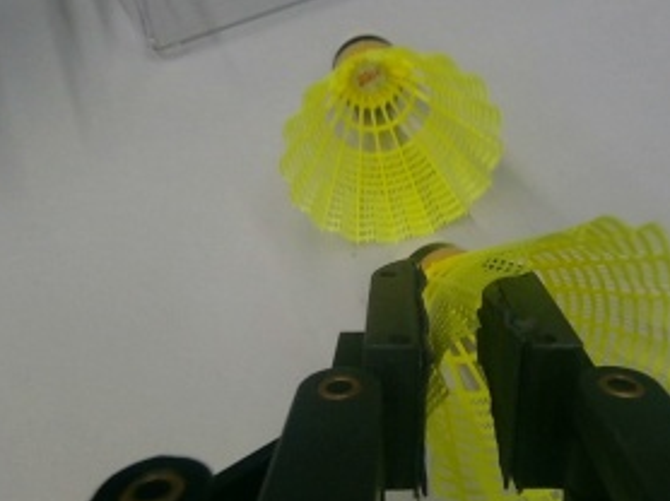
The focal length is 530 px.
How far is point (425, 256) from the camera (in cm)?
17.1
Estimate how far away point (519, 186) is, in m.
0.184
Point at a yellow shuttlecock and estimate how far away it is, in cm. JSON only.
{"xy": [394, 148], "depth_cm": 18.4}
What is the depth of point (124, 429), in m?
0.155
